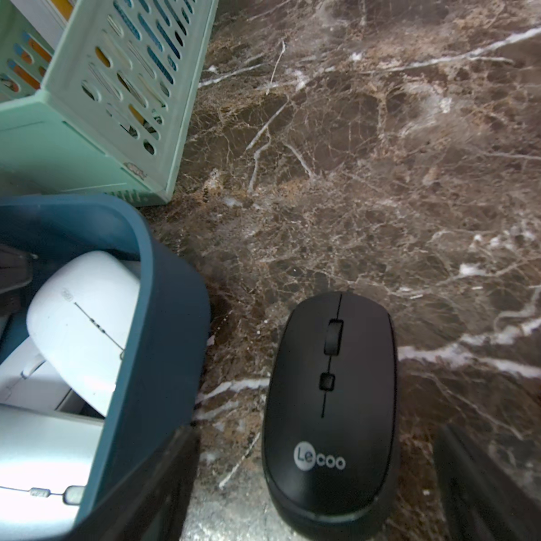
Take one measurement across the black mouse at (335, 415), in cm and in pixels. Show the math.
Real size ≈ 5.5 cm
Endpoints: (264, 415), (396, 415)
Apparent size = 396 − 264 = 132 px
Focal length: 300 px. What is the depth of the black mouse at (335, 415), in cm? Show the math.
Distance = focal length × real size ÷ apparent size = 300 × 5.5 ÷ 132 = 12.5 cm
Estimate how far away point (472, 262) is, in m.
0.155
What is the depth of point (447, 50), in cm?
19.9
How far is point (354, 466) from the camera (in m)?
0.114
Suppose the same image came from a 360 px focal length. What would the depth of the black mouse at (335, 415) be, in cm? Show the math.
Distance = focal length × real size ÷ apparent size = 360 × 5.5 ÷ 132 = 15.0 cm
